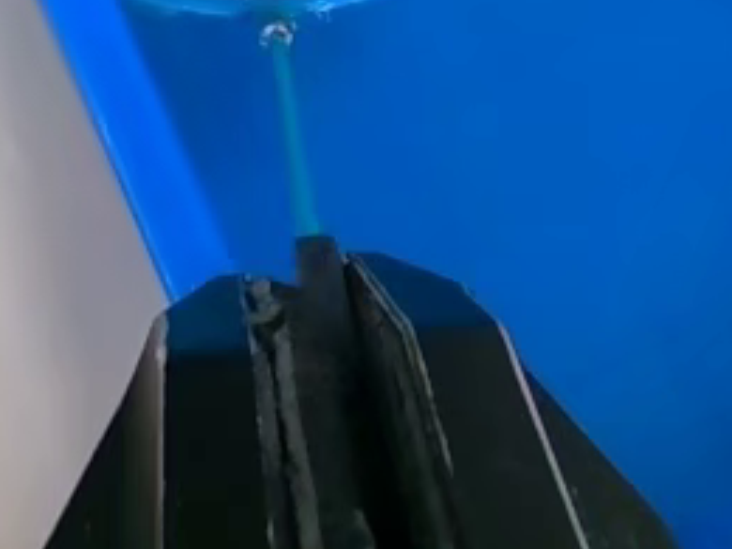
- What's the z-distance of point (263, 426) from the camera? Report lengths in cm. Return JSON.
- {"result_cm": 6.7}
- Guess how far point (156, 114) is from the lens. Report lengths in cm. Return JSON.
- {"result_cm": 14.1}
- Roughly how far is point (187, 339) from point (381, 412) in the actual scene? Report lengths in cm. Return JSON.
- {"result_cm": 1.4}
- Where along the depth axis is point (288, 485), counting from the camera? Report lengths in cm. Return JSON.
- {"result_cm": 6.7}
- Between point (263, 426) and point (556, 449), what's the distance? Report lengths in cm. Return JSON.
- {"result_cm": 1.7}
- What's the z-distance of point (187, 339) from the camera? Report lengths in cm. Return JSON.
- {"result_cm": 7.4}
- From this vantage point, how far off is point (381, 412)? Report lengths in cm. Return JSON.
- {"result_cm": 7.3}
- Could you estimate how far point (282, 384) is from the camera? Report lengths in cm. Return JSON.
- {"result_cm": 7.5}
